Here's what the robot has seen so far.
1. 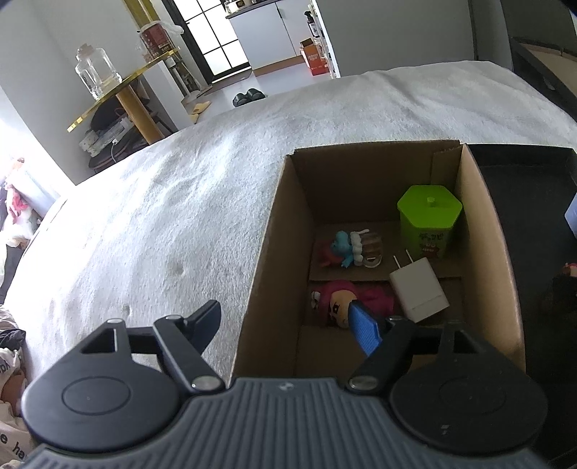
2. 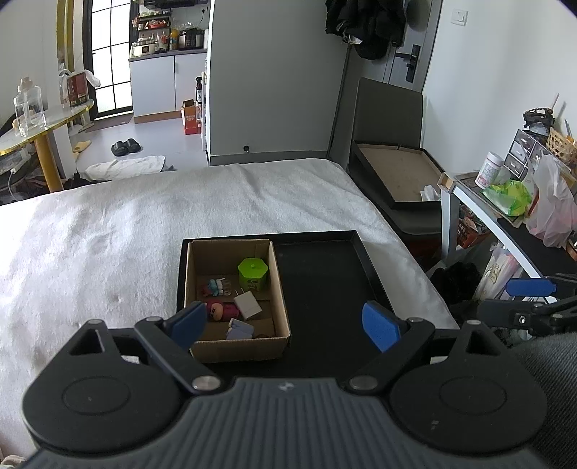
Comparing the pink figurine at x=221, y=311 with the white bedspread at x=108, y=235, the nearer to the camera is the pink figurine.
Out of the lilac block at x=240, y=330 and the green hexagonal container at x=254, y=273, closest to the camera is the lilac block.
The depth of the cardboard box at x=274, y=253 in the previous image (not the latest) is 17.2 centimetres.
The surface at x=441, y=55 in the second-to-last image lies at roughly 105.8 centimetres from the camera.
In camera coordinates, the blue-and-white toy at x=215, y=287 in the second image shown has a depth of 46.3 centimetres.
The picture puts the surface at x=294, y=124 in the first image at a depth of 47.5 centimetres.
